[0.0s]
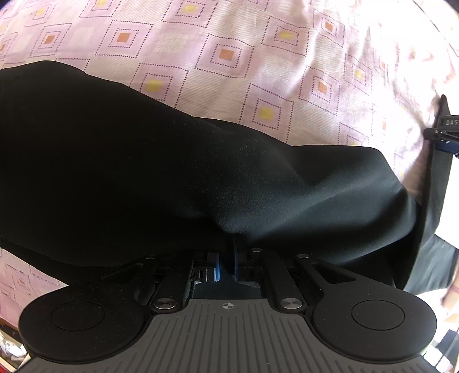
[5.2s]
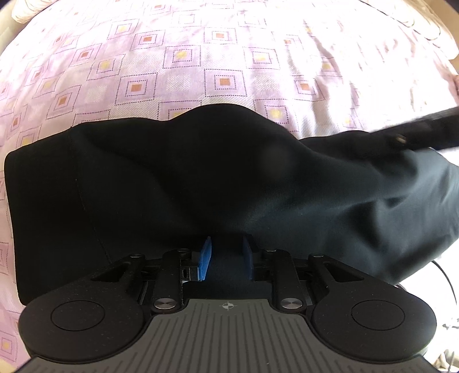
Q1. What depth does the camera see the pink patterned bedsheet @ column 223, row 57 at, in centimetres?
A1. 19.1 cm

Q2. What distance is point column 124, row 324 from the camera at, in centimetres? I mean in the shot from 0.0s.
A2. 4.7 cm

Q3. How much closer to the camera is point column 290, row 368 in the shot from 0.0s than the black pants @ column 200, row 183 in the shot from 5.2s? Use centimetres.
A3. 9.1 cm

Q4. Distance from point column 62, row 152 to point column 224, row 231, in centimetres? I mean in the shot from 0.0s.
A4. 10.5 cm

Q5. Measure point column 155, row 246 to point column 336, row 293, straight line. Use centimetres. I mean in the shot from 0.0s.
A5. 9.6 cm

